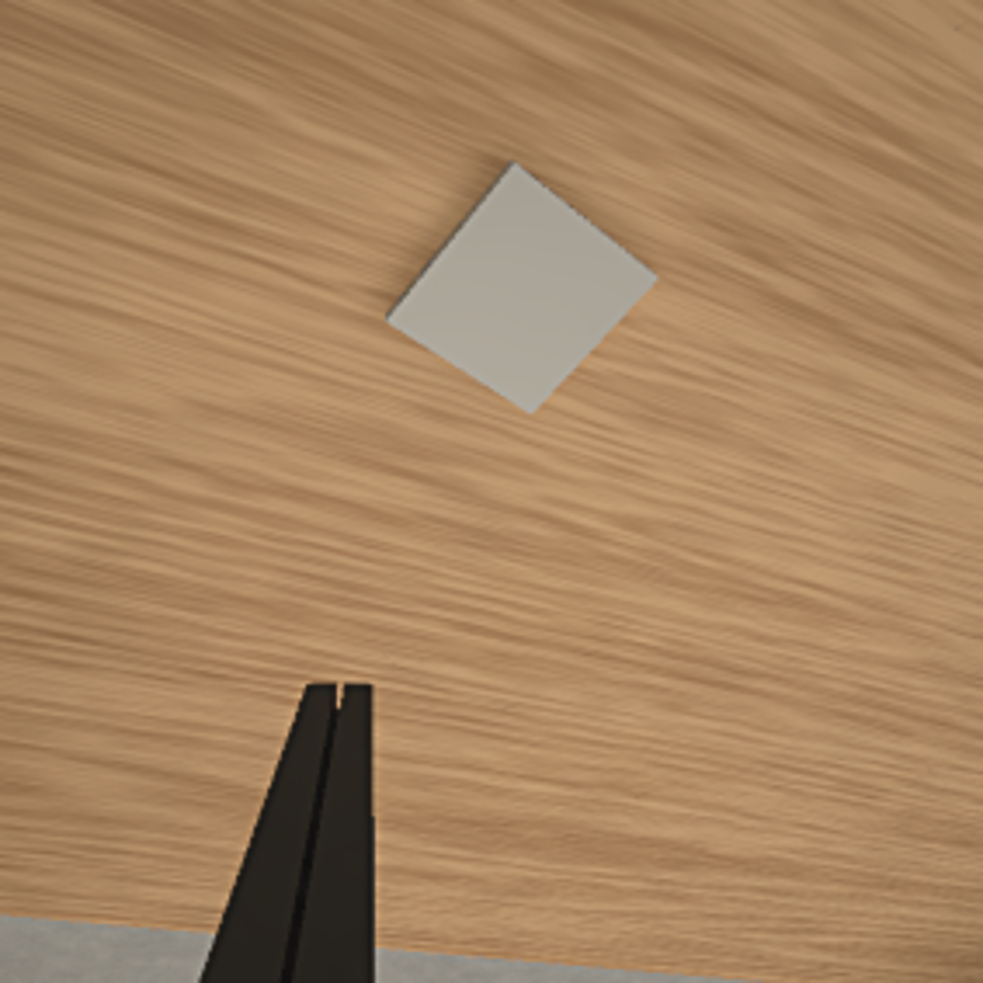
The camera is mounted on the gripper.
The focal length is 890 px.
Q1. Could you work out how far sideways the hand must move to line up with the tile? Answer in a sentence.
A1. Relative to the jaws, the side-to-side position of the tile is 4.3cm to the right.

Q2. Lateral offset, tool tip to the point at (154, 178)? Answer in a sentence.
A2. The left/right gap between the gripper fingers and the point at (154, 178) measures 8.5cm to the left.

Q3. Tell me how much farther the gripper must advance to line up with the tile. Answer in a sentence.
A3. Along the gripper's pointing direction, the tile lies ahead of the fingertips by 24.9cm.

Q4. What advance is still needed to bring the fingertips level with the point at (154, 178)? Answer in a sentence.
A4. The along-axis distance from the fingertips to the point at (154, 178) works out to 22.6cm.

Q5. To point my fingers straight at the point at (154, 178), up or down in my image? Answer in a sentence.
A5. Judging by the wrist camera, the tool tip reaches alignment with the point at (154, 178) by moving up.

